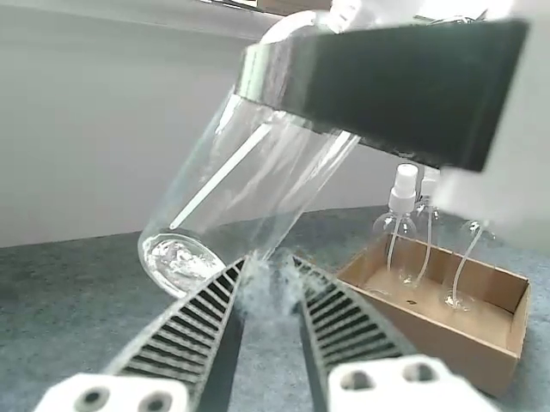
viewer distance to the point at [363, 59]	0.079 meters
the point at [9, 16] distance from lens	0.347 meters
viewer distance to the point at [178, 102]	0.443 meters
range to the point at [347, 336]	0.092 meters
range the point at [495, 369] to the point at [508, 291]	0.143 meters
